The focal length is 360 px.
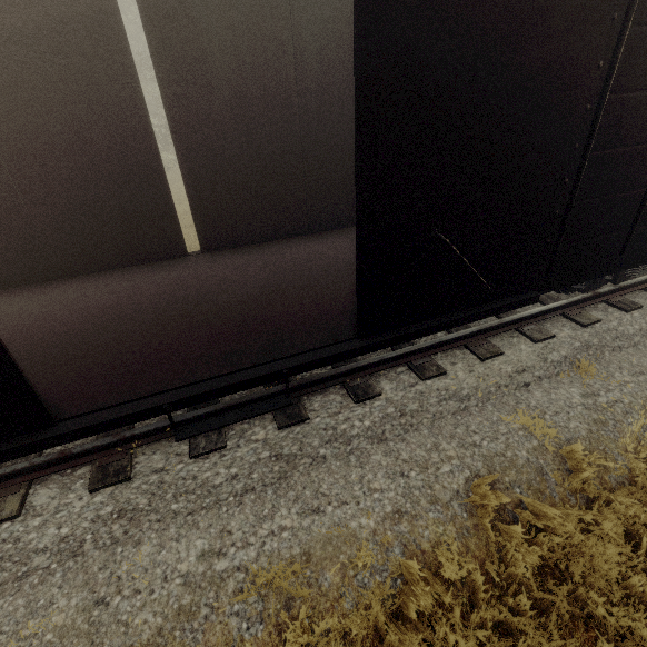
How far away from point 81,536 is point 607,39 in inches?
264

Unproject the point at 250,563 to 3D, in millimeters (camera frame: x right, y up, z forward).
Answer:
(-675, -2225, 3339)

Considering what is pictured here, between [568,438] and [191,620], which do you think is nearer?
[191,620]

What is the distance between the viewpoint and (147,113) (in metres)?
4.88

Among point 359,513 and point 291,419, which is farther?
point 291,419

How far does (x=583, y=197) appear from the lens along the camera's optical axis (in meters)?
3.92

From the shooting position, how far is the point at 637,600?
3077mm

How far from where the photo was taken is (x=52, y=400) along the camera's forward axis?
3.25m

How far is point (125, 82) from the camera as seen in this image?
15.2 ft

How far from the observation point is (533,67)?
2.91 m

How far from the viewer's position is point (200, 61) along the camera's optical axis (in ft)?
15.7

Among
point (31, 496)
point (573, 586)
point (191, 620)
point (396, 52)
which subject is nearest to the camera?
point (396, 52)

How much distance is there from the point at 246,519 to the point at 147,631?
1094 mm

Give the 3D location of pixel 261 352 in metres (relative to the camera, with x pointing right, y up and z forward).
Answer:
(-0.63, -0.30, 3.65)

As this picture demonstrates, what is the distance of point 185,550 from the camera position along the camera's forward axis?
11.4 ft

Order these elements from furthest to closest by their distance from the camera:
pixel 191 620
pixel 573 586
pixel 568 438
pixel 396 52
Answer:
1. pixel 568 438
2. pixel 573 586
3. pixel 191 620
4. pixel 396 52

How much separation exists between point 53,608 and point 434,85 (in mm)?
5353

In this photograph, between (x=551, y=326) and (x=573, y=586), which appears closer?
(x=573, y=586)

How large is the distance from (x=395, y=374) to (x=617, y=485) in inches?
112

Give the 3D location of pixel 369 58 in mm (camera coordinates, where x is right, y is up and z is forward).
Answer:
(321, 1843, 2452)

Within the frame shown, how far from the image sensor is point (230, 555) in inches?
134

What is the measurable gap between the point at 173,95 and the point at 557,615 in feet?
24.1

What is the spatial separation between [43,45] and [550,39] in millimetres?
5407
